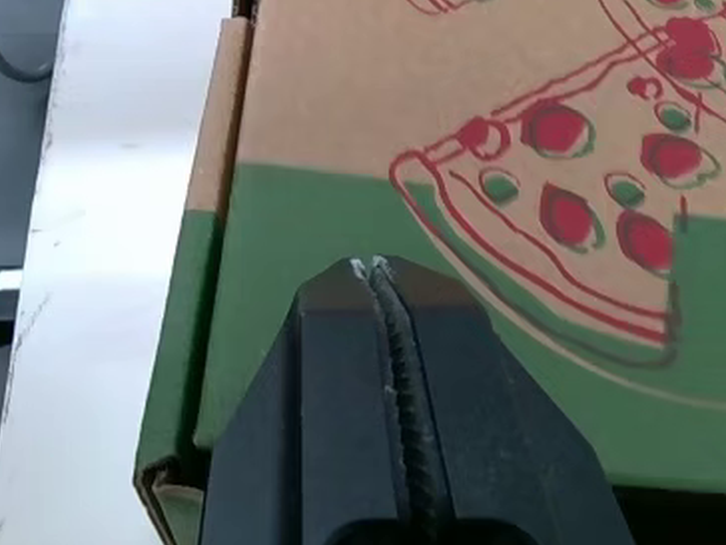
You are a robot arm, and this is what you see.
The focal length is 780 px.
(1) Depth reading at pixel (204, 430)?
1. 15.5 cm
2. 25.7 cm
3. 9.4 cm
4. 5.7 cm
Solution: 3
(2) Depth reading at pixel (495, 450)?
1. 6.5 cm
2. 3.1 cm
Solution: 1
(3) Depth reading at pixel (160, 440)?
1. 5.3 cm
2. 9.7 cm
3. 17.8 cm
Solution: 2
(4) Depth reading at pixel (304, 38)?
1. 6.4 cm
2. 12.4 cm
Solution: 2
(5) Depth reading at pixel (140, 26)?
1. 13.9 cm
2. 24.9 cm
3. 44.5 cm
4. 7.8 cm
Solution: 2
(6) Depth reading at pixel (459, 74)?
1. 7.1 cm
2. 12.7 cm
Solution: 2
(7) What's the spatial distance between pixel (304, 38) and pixel (204, 430)?
1. 3.1 cm
2. 6.5 cm
3. 1.4 cm
Solution: 2
